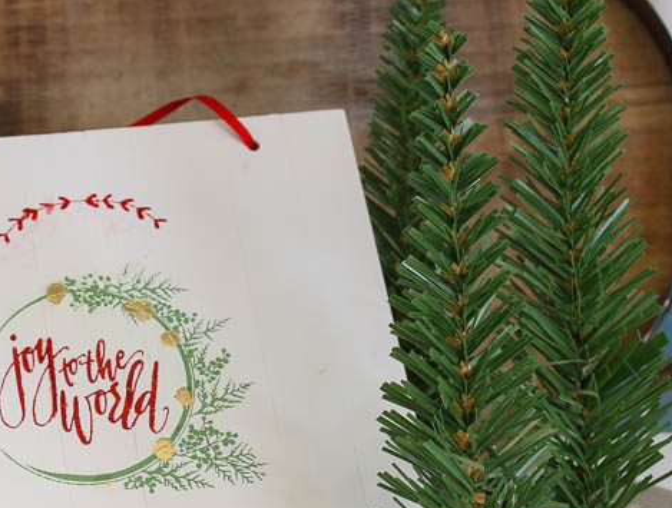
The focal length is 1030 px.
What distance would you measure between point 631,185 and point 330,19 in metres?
0.22

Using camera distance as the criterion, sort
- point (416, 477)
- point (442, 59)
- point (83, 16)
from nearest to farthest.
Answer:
point (442, 59), point (416, 477), point (83, 16)

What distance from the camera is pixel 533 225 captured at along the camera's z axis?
1.46 ft

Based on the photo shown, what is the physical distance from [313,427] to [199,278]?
83mm

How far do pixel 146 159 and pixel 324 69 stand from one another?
216 mm

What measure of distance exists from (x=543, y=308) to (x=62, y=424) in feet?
0.69

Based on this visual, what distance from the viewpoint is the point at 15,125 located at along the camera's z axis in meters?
0.64

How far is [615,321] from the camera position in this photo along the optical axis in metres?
0.44

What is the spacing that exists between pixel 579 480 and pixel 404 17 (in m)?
0.24

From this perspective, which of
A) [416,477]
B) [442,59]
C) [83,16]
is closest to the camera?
[442,59]

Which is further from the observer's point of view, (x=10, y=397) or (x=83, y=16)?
(x=83, y=16)

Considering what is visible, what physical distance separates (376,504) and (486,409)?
0.07 metres

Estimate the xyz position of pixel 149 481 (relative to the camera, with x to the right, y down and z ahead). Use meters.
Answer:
(-0.08, 0.09, 0.42)

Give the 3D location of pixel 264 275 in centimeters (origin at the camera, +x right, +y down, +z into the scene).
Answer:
(-3, 1, 46)

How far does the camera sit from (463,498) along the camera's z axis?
0.37 meters

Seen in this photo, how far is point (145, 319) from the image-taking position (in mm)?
441

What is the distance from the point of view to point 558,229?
17.4 inches

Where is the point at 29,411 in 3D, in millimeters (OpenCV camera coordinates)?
(-128, 66, 418)

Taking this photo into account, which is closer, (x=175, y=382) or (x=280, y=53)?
(x=175, y=382)

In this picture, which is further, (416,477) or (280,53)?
(280,53)

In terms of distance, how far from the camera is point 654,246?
658 mm

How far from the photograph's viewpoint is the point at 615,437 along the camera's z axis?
0.44m

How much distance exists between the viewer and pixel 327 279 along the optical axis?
46 cm
